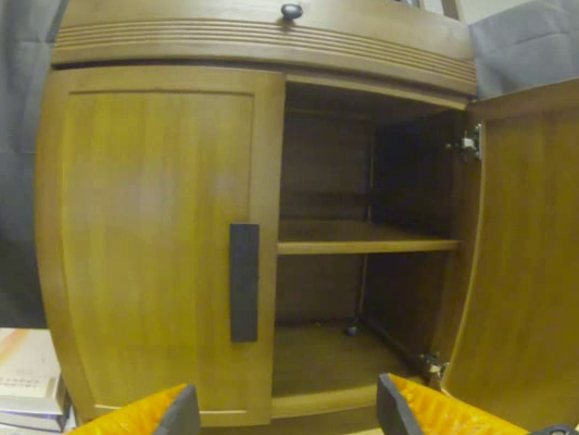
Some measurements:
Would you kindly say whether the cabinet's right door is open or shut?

It is open.

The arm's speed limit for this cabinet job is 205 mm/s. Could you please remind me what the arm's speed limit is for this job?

205 mm/s

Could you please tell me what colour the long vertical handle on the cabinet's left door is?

The long vertical handle is black.

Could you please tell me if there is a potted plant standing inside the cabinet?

No, there isn't.

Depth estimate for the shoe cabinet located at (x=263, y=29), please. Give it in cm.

36.8

